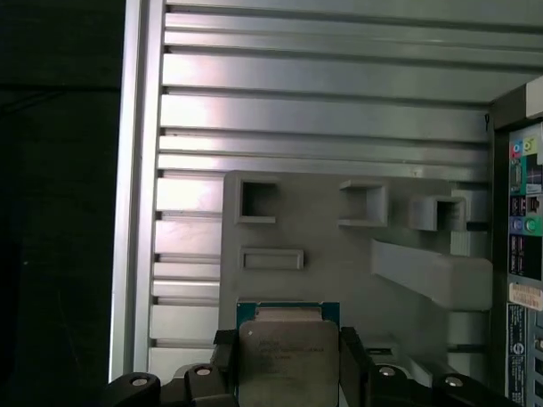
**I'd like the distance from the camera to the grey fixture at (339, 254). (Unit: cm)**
about 33.3 cm

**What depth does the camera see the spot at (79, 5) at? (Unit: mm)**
about 1172 mm

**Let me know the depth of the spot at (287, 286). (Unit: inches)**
about 12.9 in

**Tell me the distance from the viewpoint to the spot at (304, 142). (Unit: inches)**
about 13.5 in

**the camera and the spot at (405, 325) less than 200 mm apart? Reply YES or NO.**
NO

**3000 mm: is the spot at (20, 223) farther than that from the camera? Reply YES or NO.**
NO

